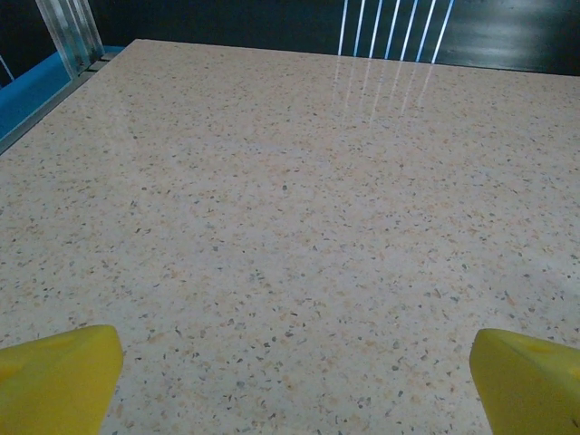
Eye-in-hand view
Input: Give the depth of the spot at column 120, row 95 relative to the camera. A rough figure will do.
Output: 13 inches.
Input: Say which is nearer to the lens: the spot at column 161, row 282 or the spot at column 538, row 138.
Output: The spot at column 161, row 282.
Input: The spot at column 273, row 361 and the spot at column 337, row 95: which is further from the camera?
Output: The spot at column 337, row 95.
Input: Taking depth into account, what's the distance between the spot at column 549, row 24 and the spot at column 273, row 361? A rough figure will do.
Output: 18 inches.
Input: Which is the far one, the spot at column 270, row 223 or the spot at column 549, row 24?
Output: The spot at column 549, row 24.
